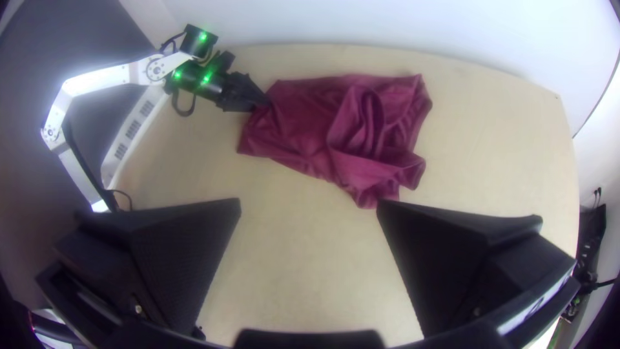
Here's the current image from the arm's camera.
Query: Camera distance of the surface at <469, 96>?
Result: Roughly 346 mm from the viewpoint.
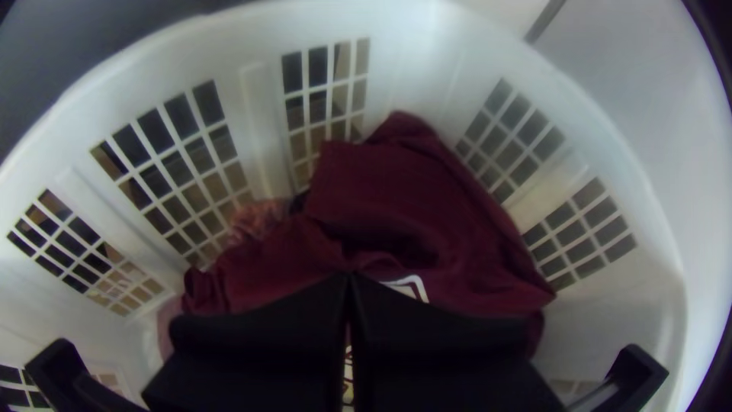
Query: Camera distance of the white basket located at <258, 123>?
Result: Roughly 199 mm from the viewpoint.
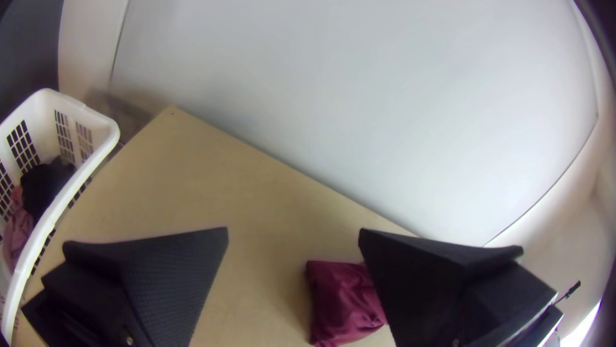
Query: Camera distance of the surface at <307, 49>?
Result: Roughly 434 mm from the viewpoint.
